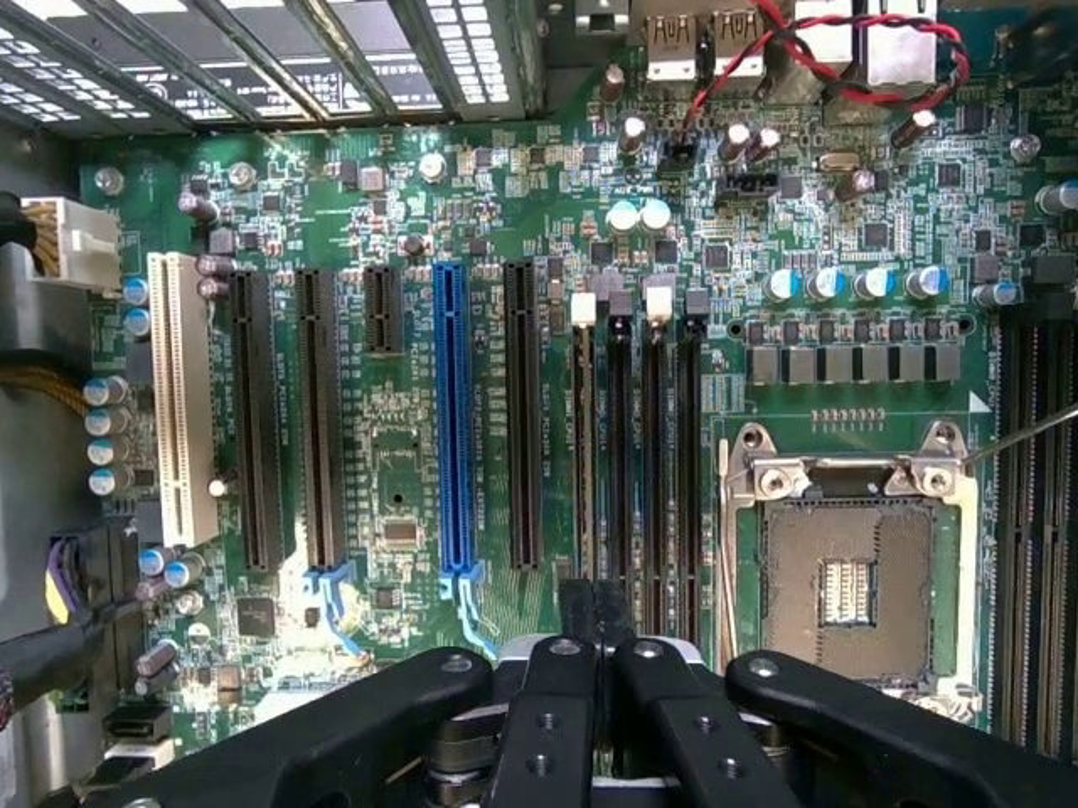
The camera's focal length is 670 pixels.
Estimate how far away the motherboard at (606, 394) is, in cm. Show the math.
True size ≈ 26.7 cm
Endpoints: (93, 411), (998, 382)
Size in the image = √((998 − 93)² + (411 − 382)²) = 905 px
Depth = focal length × true size / size in the image = 670 × 26.7 / 905 = 19.8 cm
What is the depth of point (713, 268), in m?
0.19
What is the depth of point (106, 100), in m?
0.17
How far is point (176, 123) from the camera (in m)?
0.19
